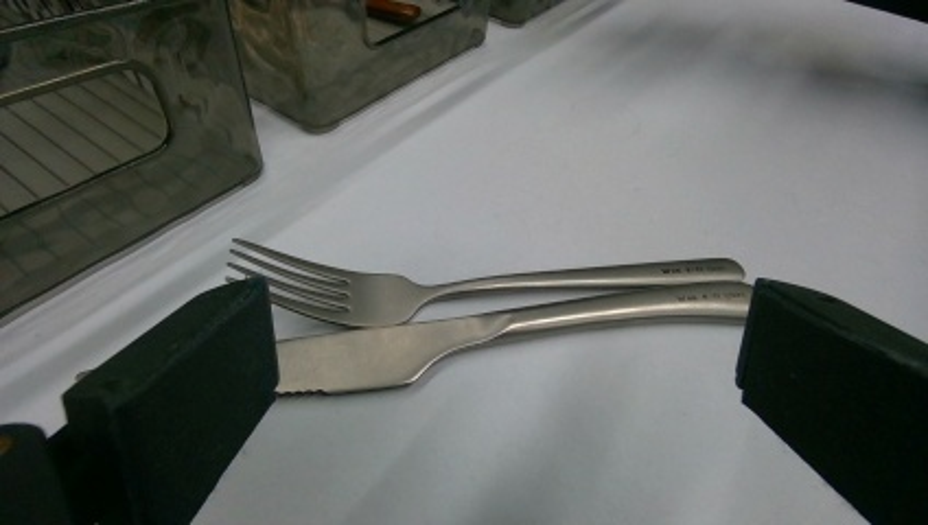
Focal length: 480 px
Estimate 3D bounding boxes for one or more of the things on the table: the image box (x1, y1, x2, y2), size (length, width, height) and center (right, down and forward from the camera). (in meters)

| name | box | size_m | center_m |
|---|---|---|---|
| silver metal fork | [228, 238, 744, 328] | [0.199, 0.035, 0.015] | [0.015, 0.007, 0.173] |

